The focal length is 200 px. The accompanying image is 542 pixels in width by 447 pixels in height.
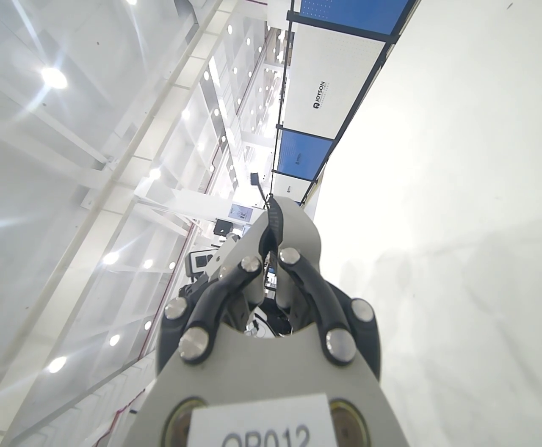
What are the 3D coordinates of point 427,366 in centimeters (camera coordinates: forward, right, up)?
(13.5, 10.9, -10.9)

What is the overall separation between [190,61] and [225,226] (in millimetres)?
5333

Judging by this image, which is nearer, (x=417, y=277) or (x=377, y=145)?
(x=417, y=277)

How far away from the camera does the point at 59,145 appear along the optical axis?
385.6 cm

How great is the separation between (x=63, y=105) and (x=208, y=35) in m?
4.928

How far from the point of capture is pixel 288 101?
2487 mm

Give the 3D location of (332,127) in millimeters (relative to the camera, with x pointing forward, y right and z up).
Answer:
(2637, 813, 1190)

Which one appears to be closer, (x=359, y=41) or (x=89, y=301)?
(x=359, y=41)

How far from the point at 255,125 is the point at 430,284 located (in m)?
7.912

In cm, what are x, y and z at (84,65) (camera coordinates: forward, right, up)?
(377.4, -382.7, 299.7)

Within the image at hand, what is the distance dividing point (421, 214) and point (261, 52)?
9790 millimetres

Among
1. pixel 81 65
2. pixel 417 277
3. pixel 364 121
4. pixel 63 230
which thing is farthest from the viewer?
pixel 63 230

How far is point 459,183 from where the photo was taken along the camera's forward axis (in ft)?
0.495

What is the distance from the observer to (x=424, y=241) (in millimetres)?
169

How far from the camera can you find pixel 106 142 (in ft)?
15.329

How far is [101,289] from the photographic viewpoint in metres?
4.889

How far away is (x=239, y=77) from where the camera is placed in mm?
7541

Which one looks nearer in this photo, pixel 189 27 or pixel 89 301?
pixel 89 301

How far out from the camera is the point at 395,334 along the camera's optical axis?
17.2 cm

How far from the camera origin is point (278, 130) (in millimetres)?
2912

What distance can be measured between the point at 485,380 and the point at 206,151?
8.061m

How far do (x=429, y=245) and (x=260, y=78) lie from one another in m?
9.118

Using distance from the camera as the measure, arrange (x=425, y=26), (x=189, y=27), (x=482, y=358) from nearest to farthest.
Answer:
(x=482, y=358), (x=425, y=26), (x=189, y=27)
